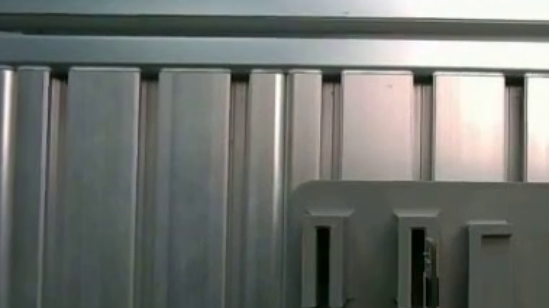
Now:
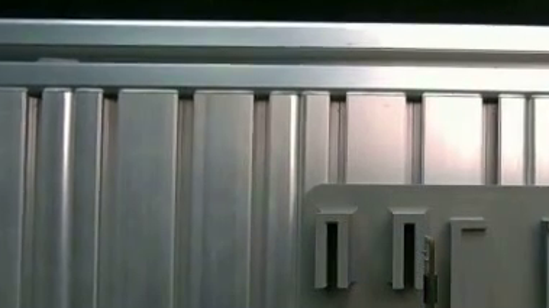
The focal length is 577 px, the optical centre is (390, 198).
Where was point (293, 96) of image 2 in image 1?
[278, 75]
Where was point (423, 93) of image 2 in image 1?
[434, 71]
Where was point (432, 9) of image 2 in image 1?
hidden
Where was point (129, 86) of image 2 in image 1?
[82, 63]
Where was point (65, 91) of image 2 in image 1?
[5, 70]
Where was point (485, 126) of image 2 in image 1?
[508, 112]
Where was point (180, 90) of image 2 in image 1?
[143, 68]
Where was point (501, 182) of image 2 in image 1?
[528, 179]
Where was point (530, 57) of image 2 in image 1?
out of view
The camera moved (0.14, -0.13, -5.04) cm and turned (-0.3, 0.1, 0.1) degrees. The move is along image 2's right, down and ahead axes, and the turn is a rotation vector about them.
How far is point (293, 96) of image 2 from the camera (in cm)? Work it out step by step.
Same point in image 1: (278, 75)
Lens distortion: small
With the camera's turn undone = (278, 75) rotated by (0.3, -0.1, -0.1) degrees = (277, 72)
Parallax in y = 72 − 96 = -24 px
Pixels from centre = 72 − 198 = -126 px
Depth = (focal length × move down − pixels from centre × move ahead) ÷ parallax = (577 × (-0.13) − (-126) × (-5.04)) ÷ (-24) = (-75.01 − 635.04) ÷ (-24) = -710.05 ÷ (-24) = 29.6 cm
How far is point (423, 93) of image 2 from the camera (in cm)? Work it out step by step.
Same point in image 1: (434, 71)
Lens distortion: small
With the camera's turn undone = (434, 71) rotated by (0.3, -0.1, -0.1) degrees = (433, 68)
Parallax in y = 68 − 93 = -25 px
Pixels from centre = 68 − 198 = -130 px
Depth = (focal length × move down − pixels from centre × move ahead) ÷ parallax = (577 × (-0.13) − (-130) × (-5.04)) ÷ (-25) = (-75.01 − 655.2) ÷ (-25) = -730.21 ÷ (-25) = 29.2 cm
